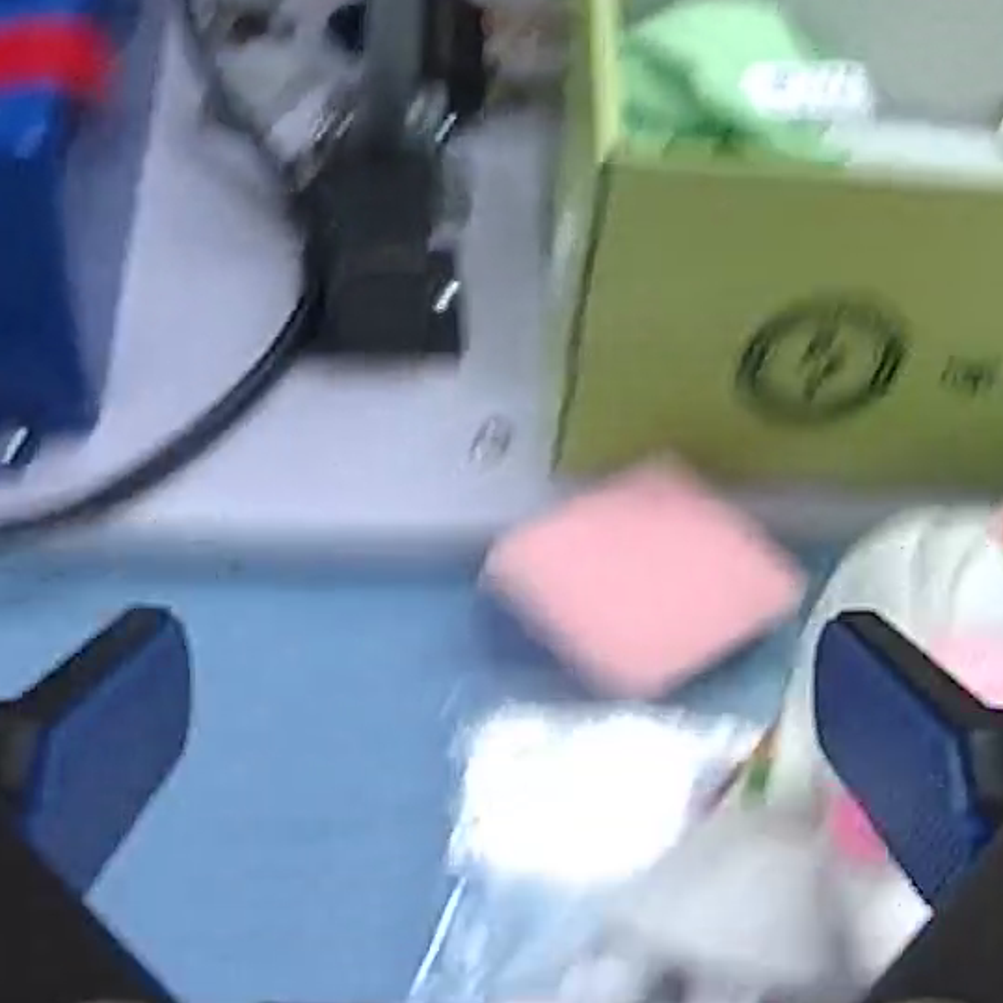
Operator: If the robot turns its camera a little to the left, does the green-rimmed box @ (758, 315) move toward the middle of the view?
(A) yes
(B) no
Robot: B
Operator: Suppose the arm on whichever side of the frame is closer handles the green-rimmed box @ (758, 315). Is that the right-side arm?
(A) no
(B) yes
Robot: B
